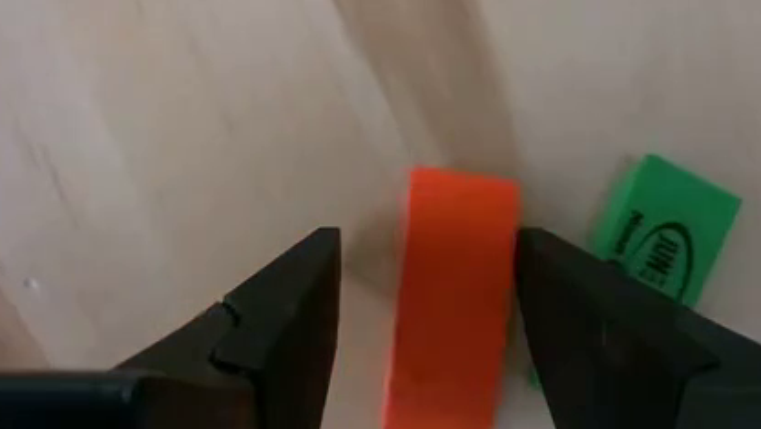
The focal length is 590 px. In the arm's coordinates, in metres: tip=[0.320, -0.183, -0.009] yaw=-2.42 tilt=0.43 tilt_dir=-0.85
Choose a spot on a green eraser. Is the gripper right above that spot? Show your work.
Green eraser: pixel (667, 219)
Where the gripper would land: (439, 257)
Offset right in the image ≈ 0.041 m
Offset up in the image ≈ 0.007 m
Image right, in the arm's axes = (cos(yaw), sin(yaw)) = (cos(-2.42), sin(-2.42)) = (-0.751, -0.661)
Image up, in the arm's axes = (-sin(yaw), cos(yaw)) = (0.661, -0.751)
Move = offset right × image right + offset up × image up = 0.041 × (-0.751, -0.661) + 0.007 × (0.661, -0.751) = (-0.026, -0.032) m
New position = tip + move = (0.320, -0.183) + (-0.026, -0.032) = (0.294, -0.215) m
Length of the move = √((-0.026)² + (-0.032)²) = 0.041 m
Lined up (within 0.02 m)? 0.041 ≥ 0.02, so no
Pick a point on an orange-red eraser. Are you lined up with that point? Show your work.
Orange-red eraser: pixel (444, 378)
Where the gripper would land: (439, 257)
Offset right in the image ≈ 0.001 m
Offset up in the image ≈ -0.021 m
Image right, in the arm's axes = (cos(yaw), sin(yaw)) = (cos(-2.42), sin(-2.42)) = (-0.751, -0.661)
Image up, in the arm's axes = (-sin(yaw), cos(yaw)) = (0.661, -0.751)
Move = offset right × image right + offset up × image up = 0.001 × (-0.751, -0.661) + (-0.021) × (0.661, -0.751) = (-0.015, 0.015) m
New position = tip + move = (0.320, -0.183) + (-0.015, 0.015) = (0.305, -0.168) m
Length of the move = √((-0.015)² + 0.015²) = 0.021 m
Lined up (within 0.02 m)? 0.021 ≥ 0.02, so no
